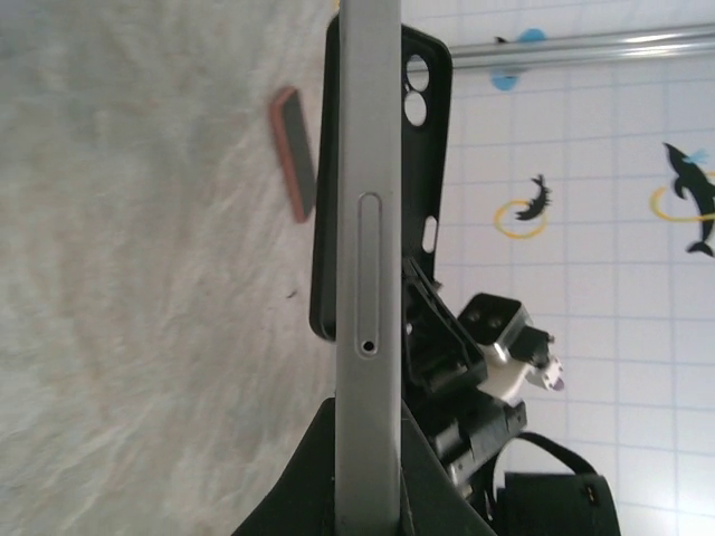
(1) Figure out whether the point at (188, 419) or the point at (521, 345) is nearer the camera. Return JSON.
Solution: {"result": "point at (521, 345)"}
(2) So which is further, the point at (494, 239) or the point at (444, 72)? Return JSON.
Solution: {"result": "point at (494, 239)"}
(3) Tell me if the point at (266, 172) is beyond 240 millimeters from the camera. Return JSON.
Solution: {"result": true}
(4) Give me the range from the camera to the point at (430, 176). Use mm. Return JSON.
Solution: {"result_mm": 230}
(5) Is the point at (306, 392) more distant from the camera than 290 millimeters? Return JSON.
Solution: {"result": true}
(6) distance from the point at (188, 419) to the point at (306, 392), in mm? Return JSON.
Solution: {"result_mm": 269}
